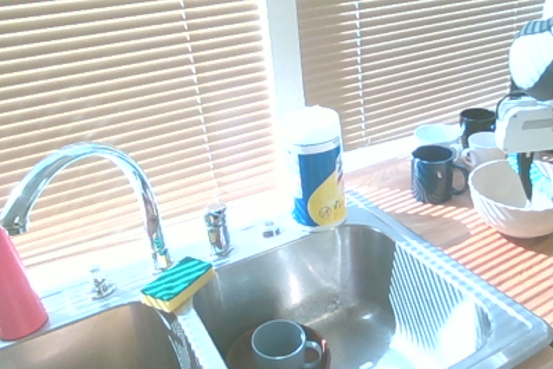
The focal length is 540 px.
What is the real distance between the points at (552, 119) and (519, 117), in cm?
5.2
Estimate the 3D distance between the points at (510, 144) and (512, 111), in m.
0.054
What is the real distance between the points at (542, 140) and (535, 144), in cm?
1.2
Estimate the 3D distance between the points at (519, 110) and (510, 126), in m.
0.028
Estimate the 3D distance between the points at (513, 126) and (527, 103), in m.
0.040
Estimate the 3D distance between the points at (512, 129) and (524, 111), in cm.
3.2
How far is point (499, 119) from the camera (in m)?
0.816
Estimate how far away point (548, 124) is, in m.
0.808
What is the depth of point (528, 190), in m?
0.866
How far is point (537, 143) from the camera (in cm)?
81.9
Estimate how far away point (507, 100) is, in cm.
80.0
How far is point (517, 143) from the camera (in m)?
0.818
